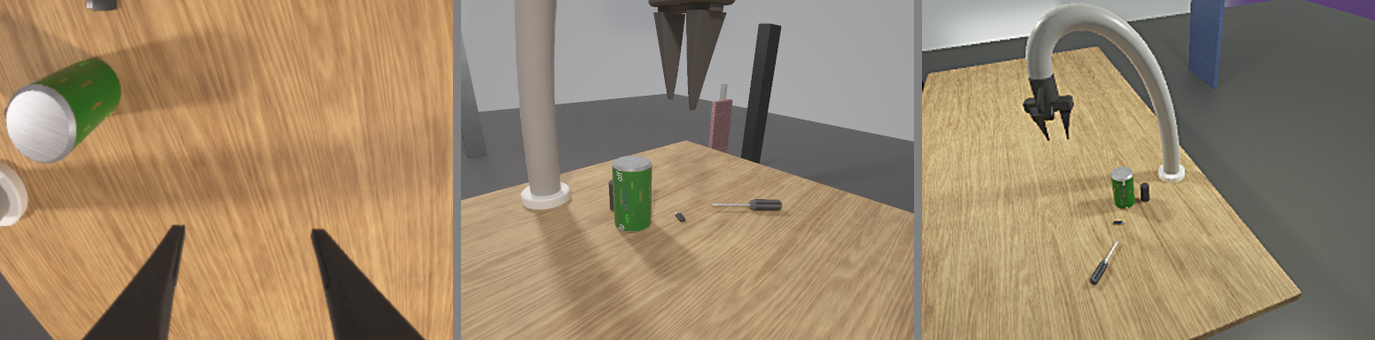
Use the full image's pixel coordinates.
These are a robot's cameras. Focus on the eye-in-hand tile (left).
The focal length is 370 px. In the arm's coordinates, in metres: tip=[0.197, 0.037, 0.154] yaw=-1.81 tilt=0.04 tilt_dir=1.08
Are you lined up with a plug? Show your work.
Plug: pixel (101, 5)
Spot straight below the gripper: (246, 86)
Offset right in the picture ≈ -0.144 m
Offset up in the picture ≈ 0.082 m
Picture right, in the arm's axes = (cos(yaw), sin(yaw)) = (cos(-1.81), sin(-1.81)) = (-0.237, -0.972)
Picture up, in the arm's axes = (-sin(yaw), cos(yaw)) = (0.972, -0.237)
Move = offset right · picture right + offset up · picture up = -0.144 · (-0.237, -0.972) + 0.082 · (0.972, -0.237) = (0.114, 0.121) m
Goal = tip + move = (0.197, 0.037) + (0.114, 0.121) = (0.311, 0.158) m
Distance to move = √(0.114² + 0.121²) = 0.166 m
Lined up (within 0.02 m)? 0.166 ≥ 0.02, so no
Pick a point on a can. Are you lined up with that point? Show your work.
Can: pixel (62, 110)
Spot straight below the gripper: (246, 86)
Offset right in the picture ≈ -0.135 m
Offset up in the picture ≈ 0.008 m, after correcting for the viewing angle (in raw pixels, the point is below the landing spot)
Picture right, in the arm's axes = (cos(yaw), sin(yaw)) = (cos(-1.81), sin(-1.81)) = (-0.237, -0.972)
Picture up, in the arm's axes = (-sin(yaw), cos(yaw)) = (0.972, -0.237)
Move = offset right · picture right + offset up · picture up = -0.135 · (-0.237, -0.972) + 0.008 · (0.972, -0.237) = (0.040, 0.129) m
Goal = tip + move = (0.197, 0.037) + (0.040, 0.129) = (0.237, 0.166) m
Distance to move = √(0.040² + 0.129²) = 0.135 m
Lined up (within 0.02 m)? 0.135 ≥ 0.02, so no
